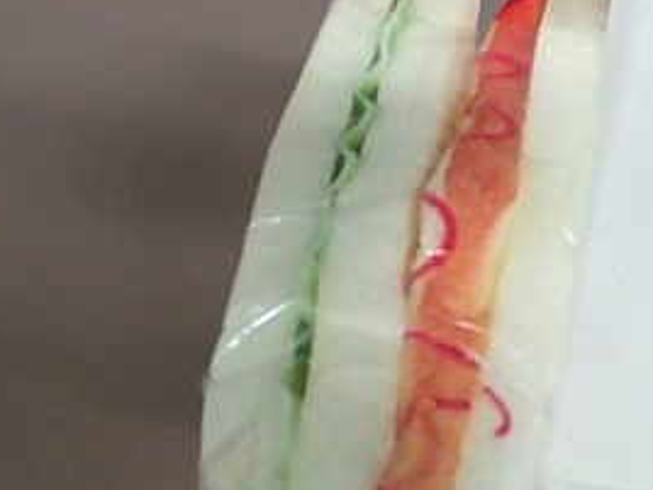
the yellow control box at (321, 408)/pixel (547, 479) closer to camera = not in this picture
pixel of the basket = no basket visible
camera depth of the sandwich at (388, 383) (centimetres) = 11.8
